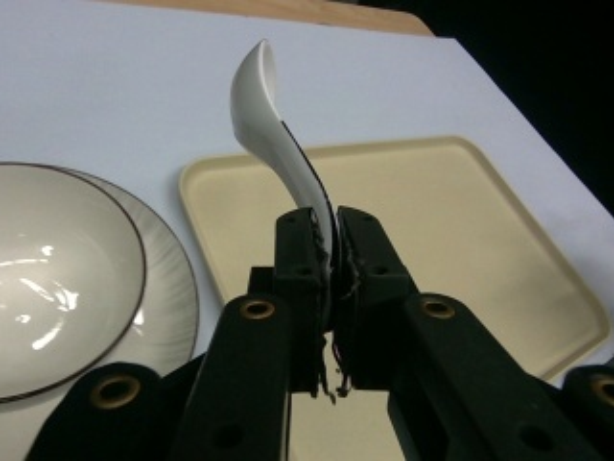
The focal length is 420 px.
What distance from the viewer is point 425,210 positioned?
0.43m

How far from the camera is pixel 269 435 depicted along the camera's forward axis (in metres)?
0.05

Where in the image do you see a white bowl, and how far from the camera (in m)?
(0, 279), 0.213 m

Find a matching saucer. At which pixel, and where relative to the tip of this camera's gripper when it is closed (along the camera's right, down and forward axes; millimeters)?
(173, 292), offset (-84, 30, 133)

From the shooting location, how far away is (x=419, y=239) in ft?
1.30

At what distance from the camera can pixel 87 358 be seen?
205 millimetres

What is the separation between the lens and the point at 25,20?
1.132ft

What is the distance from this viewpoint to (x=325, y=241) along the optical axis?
0.10m

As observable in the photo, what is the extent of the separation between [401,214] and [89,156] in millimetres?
277

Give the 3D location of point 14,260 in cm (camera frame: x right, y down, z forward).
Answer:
(-15.8, 1.6, 21.5)

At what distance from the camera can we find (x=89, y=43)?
1.186ft

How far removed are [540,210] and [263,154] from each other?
49.2 centimetres

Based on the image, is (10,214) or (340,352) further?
(10,214)

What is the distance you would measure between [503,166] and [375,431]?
40.3cm

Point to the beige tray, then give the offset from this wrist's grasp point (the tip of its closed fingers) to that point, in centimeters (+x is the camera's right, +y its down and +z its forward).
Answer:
(453, 250), offset (13.7, 1.2, 29.5)

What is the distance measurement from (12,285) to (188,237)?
111mm

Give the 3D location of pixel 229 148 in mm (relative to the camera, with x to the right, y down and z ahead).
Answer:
(-68, -71, 361)

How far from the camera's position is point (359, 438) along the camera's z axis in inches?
10.48

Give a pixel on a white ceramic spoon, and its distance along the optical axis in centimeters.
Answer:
(267, 120), 12.2 centimeters

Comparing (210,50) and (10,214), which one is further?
(210,50)

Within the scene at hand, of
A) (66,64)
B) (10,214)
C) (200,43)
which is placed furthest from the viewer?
(200,43)
